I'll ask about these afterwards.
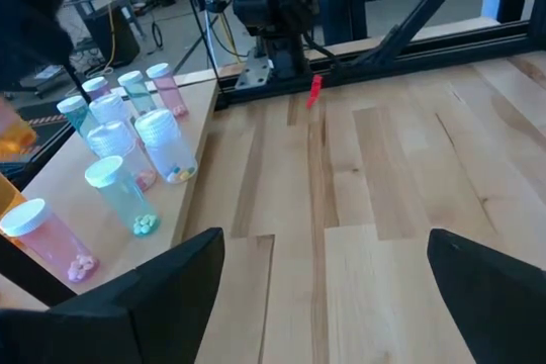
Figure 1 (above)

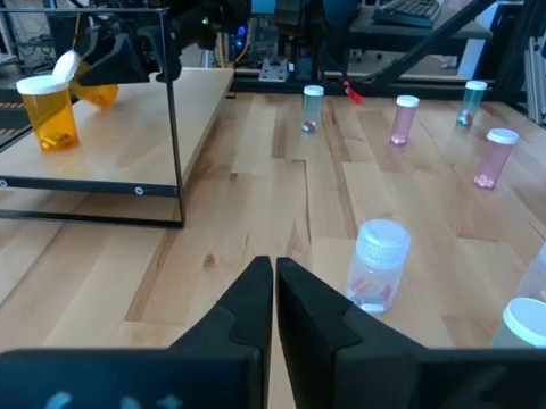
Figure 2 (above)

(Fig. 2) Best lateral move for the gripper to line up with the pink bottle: right.
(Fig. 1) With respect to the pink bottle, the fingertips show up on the right side of the frame.
